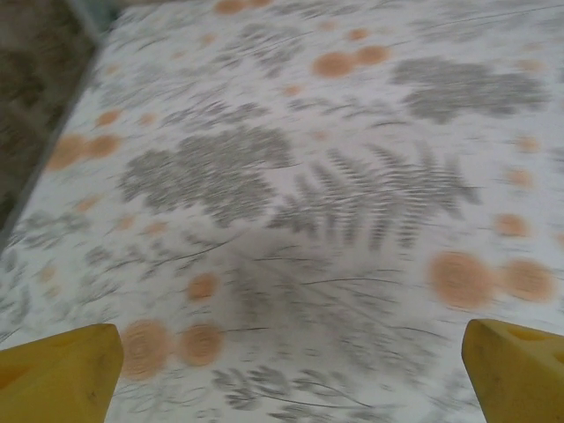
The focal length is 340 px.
depth at the point at (520,122) = 28.2 cm.
depth at the floral-patterned table at (291,176) = 28.4 cm.
depth at the point at (334,129) = 30.4 cm.
depth at the point at (426,409) = 19.1 cm.
